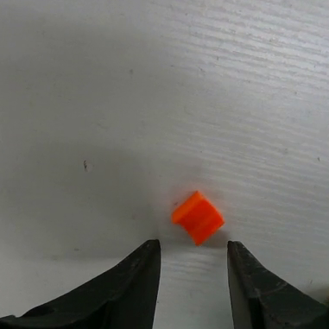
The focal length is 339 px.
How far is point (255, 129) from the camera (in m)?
0.136
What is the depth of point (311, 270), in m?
0.167
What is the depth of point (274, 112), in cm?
13.5
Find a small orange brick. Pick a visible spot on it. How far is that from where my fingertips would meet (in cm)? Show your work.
Where the fingertips would meet: pixel (191, 248), depth ≈ 14.9 cm
Small orange brick: pixel (198, 217), depth ≈ 14.2 cm
Ahead = object depth - fingertip depth = 14.2 - 14.9 = -0.7 cm
Right of the fingertips ≈ 0.3 cm
Down from the fingertips ≈ -1.4 cm
Distance = √(ahead² + right² + down²) = √((-0.7)² + 0.3² + (-1.4)²) = 1.6 cm
